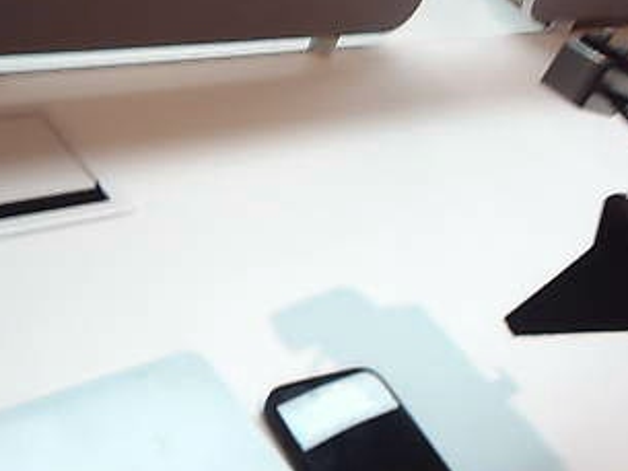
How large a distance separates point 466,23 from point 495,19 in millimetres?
62

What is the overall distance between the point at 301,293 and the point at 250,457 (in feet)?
0.526

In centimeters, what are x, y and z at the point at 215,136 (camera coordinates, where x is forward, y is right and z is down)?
(69.0, -7.3, -7.3)

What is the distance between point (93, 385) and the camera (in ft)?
1.445

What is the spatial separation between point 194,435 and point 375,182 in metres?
0.329

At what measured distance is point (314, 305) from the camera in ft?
1.910

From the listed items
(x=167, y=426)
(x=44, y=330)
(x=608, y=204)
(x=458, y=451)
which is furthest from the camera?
(x=458, y=451)

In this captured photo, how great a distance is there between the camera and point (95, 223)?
563 mm

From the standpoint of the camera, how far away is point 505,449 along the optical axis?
1.793 feet

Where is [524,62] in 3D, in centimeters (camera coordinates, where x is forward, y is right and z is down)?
(103.2, 22.3, -18.5)

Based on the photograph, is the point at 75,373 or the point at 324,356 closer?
the point at 75,373

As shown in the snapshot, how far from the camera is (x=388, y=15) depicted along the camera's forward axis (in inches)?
34.28

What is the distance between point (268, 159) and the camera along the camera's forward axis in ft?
2.276

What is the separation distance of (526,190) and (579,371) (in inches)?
8.42

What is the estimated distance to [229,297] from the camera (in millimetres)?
558

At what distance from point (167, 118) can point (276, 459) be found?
0.318m

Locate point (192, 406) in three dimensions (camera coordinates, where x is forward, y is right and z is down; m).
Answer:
(0.456, -0.060, 0.084)

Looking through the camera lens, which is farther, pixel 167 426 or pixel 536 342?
pixel 536 342

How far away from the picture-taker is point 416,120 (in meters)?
0.833

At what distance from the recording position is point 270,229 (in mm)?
628

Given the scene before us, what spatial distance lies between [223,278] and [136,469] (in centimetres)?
17.6

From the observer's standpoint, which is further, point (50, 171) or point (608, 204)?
point (50, 171)

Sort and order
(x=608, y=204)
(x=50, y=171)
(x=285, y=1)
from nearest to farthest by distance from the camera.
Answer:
(x=608, y=204)
(x=50, y=171)
(x=285, y=1)
